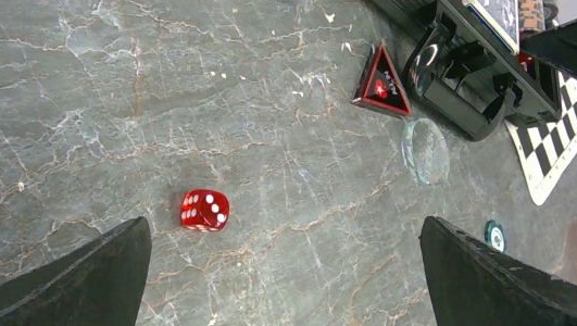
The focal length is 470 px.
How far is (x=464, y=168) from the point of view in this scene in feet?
1.443

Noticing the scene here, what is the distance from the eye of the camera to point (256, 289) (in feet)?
0.825

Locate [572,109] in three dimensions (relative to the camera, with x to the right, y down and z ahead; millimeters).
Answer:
(435, -82, 714)

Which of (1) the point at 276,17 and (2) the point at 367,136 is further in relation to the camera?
(2) the point at 367,136

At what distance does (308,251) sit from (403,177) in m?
0.122

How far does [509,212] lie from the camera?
0.487m

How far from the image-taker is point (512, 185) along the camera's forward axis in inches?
19.92

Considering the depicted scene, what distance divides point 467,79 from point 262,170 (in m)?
0.269

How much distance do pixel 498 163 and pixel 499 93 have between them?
0.086 metres

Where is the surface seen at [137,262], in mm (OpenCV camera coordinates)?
(-44, 29, 136)

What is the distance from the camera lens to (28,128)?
0.192m

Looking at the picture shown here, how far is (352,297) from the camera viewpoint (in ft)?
0.986

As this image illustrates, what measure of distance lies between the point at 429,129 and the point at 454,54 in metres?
0.074

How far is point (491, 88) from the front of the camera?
451 mm

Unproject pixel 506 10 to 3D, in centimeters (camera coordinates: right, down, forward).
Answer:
(20.0, -14.0, 42.8)

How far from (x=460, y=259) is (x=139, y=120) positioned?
0.165 metres

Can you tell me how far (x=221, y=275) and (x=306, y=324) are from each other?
6.6 centimetres

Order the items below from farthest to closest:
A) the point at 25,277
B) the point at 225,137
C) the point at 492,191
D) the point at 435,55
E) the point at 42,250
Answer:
the point at 492,191, the point at 435,55, the point at 225,137, the point at 42,250, the point at 25,277

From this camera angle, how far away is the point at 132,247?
13.1 centimetres

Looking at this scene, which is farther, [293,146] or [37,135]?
[293,146]

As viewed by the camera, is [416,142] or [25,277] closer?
[25,277]

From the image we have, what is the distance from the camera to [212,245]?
0.783 ft

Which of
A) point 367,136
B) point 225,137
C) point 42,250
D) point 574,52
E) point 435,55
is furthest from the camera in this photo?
point 574,52
